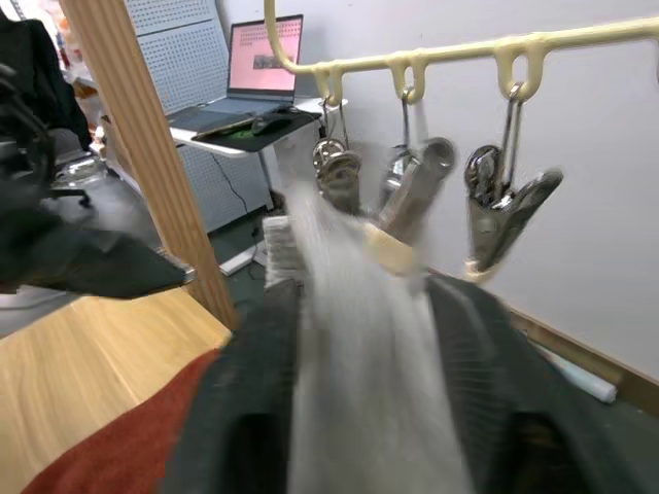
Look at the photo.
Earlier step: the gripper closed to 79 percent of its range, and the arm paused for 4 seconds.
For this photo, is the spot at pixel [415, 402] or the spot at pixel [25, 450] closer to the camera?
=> the spot at pixel [415, 402]
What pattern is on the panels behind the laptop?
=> The panels are covered in rows of small holes, like pegboard.
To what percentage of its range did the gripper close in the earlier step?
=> The gripper closed to 79 percent of its range.
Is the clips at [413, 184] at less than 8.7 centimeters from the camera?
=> no
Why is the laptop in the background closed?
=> It isn't closed; it's open.
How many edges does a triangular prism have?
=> Nine edges
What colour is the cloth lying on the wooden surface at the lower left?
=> Red
